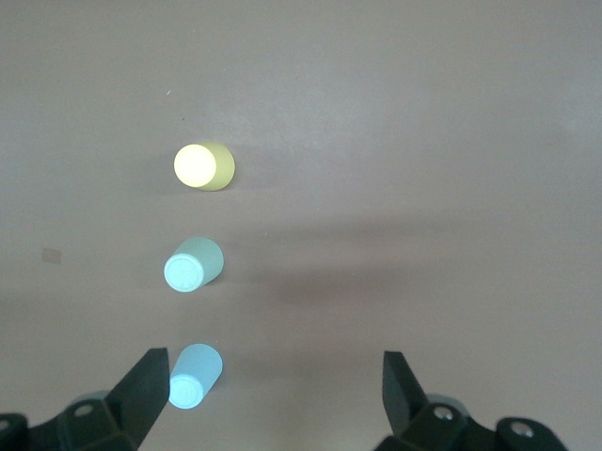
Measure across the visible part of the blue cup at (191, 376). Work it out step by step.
Real span ≈ 6.3 cm
Endpoints: (174, 367), (211, 386)
Span in the image = sqrt((211 - 174)^2 + (386 - 367)^2) = 42 px
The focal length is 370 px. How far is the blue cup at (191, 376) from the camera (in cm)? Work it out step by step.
Depth = focal length * real span / span in the image = 370 * 6.3 / 42 = 55.5 cm
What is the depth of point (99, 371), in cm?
62.1
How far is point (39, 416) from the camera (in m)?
0.64
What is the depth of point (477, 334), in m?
0.60
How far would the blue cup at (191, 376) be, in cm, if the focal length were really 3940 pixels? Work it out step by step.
Depth = focal length * real span / span in the image = 3940 * 6.3 / 42 = 591.0 cm
